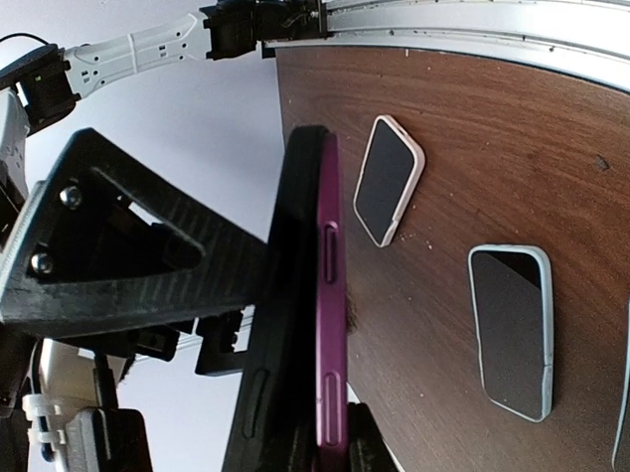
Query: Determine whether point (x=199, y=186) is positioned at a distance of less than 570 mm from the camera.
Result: no
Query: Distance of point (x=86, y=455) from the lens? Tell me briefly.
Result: Point (x=86, y=455) sits about 90 mm away.
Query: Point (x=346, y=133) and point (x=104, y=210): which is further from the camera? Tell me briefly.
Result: Point (x=346, y=133), I'd say.
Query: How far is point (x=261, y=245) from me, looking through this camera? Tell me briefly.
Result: 78 mm or so.
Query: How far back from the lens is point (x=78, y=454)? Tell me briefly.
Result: About 89 mm.
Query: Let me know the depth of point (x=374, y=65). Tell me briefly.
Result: Somewhere near 321 mm.
